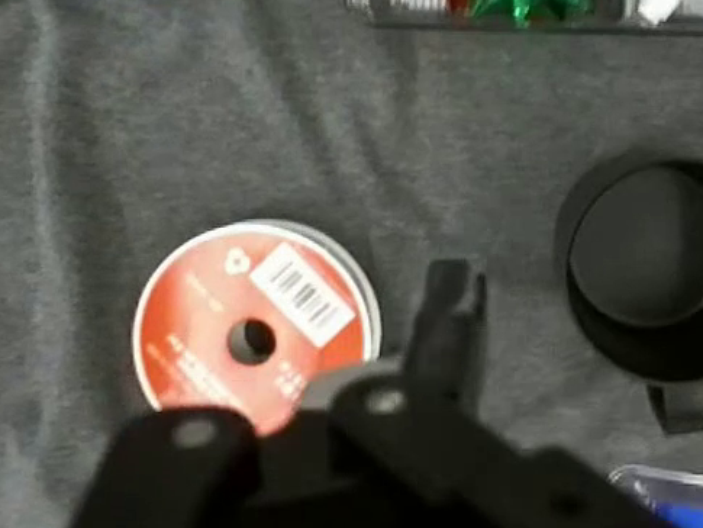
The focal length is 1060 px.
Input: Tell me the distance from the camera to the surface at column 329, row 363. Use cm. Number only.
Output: 46.3
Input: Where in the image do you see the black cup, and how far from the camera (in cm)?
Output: column 652, row 250, 44.7 centimetres
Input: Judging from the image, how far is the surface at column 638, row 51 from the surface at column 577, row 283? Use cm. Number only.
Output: 10.8
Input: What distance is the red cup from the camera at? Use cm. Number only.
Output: no red cup in view
